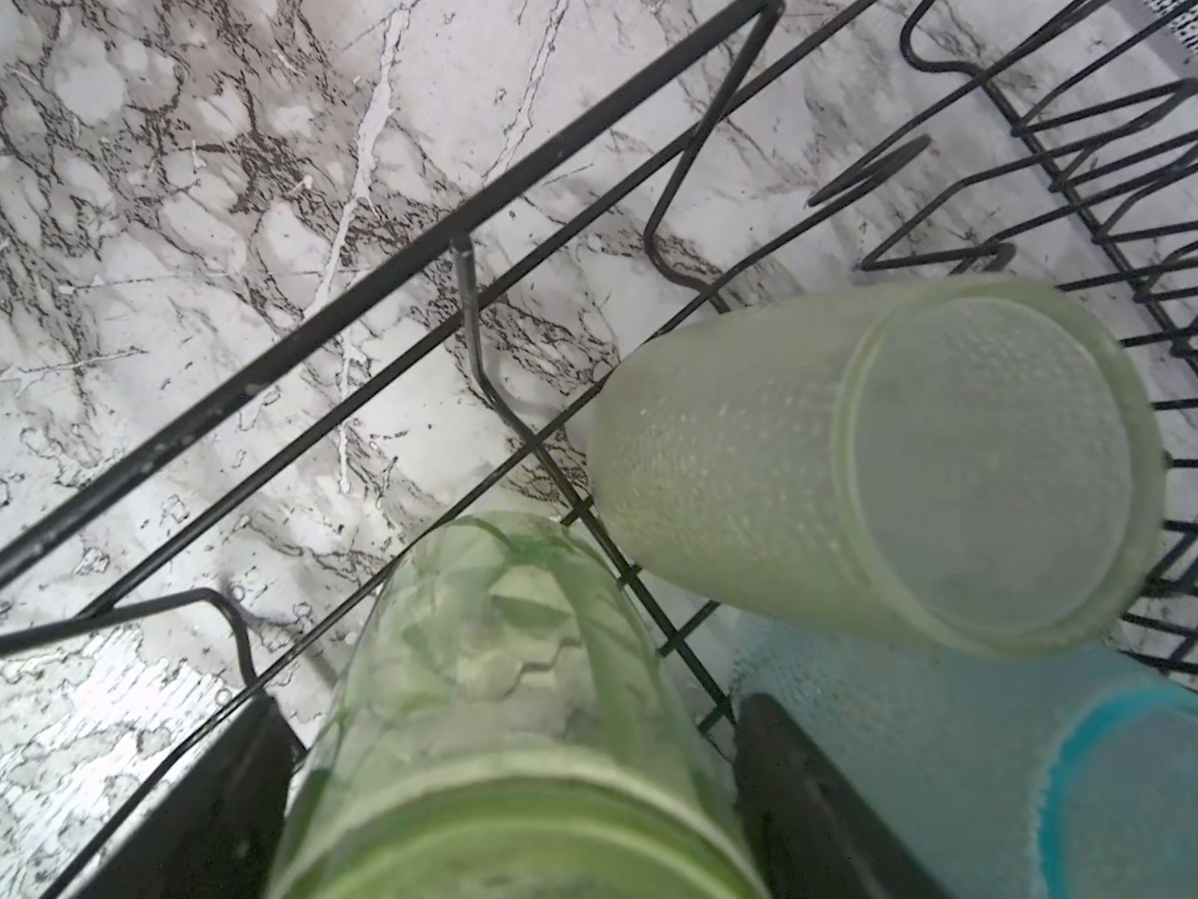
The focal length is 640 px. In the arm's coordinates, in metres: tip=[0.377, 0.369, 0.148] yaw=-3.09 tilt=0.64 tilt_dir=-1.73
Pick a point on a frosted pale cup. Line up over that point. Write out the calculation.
Frosted pale cup: at (888, 458)
Where the gripper would land: (499, 737)
Gap right in the image ≈ 0.059 m
Gap up in the image ≈ 0.038 m
Image right, in the arm's axes = (cos(yaw), sin(yaw)) = (cos(-3.09), sin(-3.09)) = (-0.999, -0.052)
Image up, in the arm's axes = (-sin(yaw), cos(yaw)) = (0.052, -0.999)
Move = gap right × image right + gap up × image up = 0.059 × (-0.999, -0.052) + 0.038 × (0.052, -0.999) = (-0.057, -0.041) m
New position = tip + move = (0.377, 0.369) + (-0.057, -0.041) = (0.320, 0.328) m
Length of the move = √((-0.057)² + (-0.041)²) = 0.070 m
Lined up already (within 0.02 m)? 0.070 ≥ 0.02, so no
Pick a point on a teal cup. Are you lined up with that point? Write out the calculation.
Teal cup: at (1104, 793)
Where the gripper would land: (499, 737)
Gap right in the image ≈ 0.111 m
Gap up in the image ≈ -0.018 m
Image right, in the arm's axes = (cos(yaw), sin(yaw)) = (cos(-3.09), sin(-3.09)) = (-0.999, -0.052)
Image up, in the arm's axes = (-sin(yaw), cos(yaw)) = (0.052, -0.999)
Move = gap right × image right + gap up × image up = 0.111 × (-0.999, -0.052) + (-0.018) × (0.052, -0.999) = (-0.112, 0.012) m
New position = tip + move = (0.377, 0.369) + (-0.112, 0.012) = (0.265, 0.381) m
Length of the move = √((-0.112)² + 0.012²) = 0.113 m
Lined up (within 0.02 m)? 0.113 ≥ 0.02, so no
